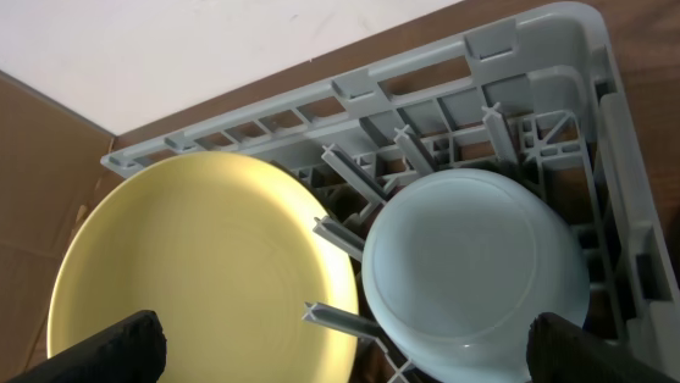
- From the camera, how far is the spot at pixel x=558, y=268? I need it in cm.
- 16.8 cm
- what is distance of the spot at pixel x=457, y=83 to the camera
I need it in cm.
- 26.4 cm
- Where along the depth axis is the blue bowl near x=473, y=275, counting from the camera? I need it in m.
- 0.181 m
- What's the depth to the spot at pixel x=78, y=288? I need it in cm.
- 17.5 cm
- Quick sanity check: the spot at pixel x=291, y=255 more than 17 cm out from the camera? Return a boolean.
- true
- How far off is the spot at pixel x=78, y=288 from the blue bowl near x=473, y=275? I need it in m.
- 0.177 m
